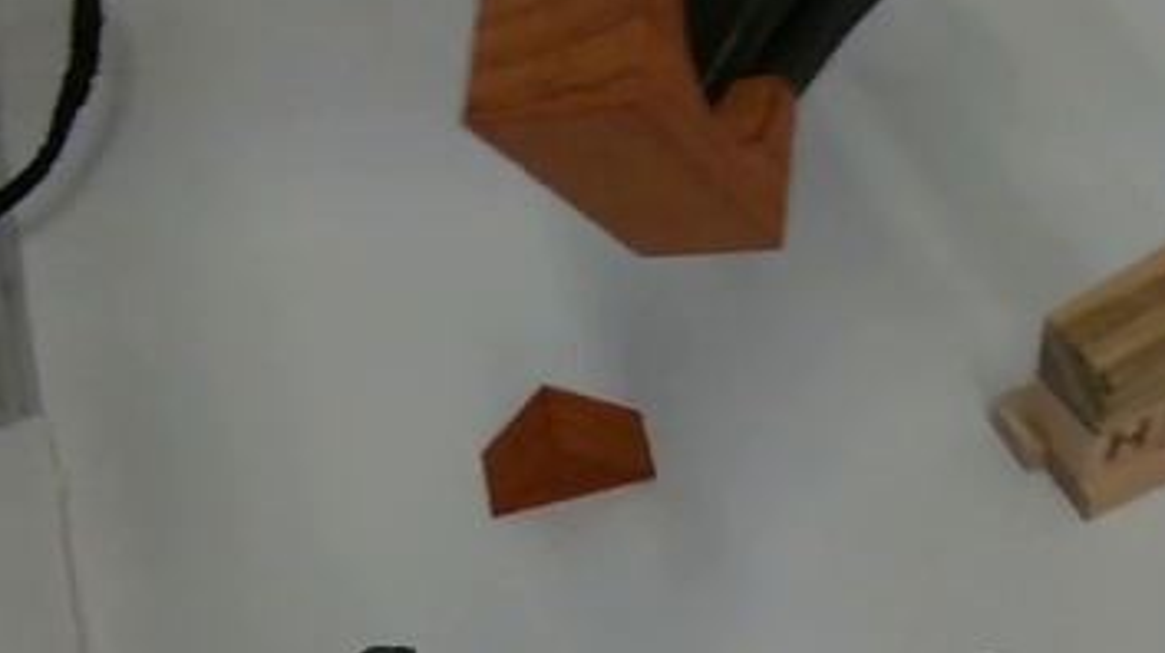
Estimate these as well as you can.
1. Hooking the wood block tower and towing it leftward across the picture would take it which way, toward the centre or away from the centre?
Toward the centre.
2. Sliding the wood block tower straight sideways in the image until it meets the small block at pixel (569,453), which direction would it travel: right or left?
Left.
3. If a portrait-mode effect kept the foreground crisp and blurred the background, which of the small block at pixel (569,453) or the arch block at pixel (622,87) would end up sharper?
The arch block.
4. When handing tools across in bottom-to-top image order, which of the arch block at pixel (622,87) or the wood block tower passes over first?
The wood block tower.
